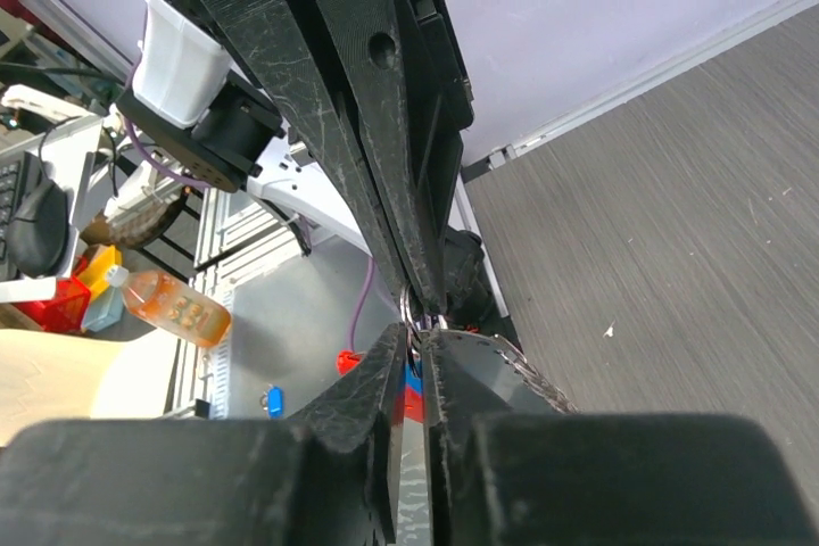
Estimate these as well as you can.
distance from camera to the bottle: 74.7 centimeters.
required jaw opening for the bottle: 7.8 centimeters.
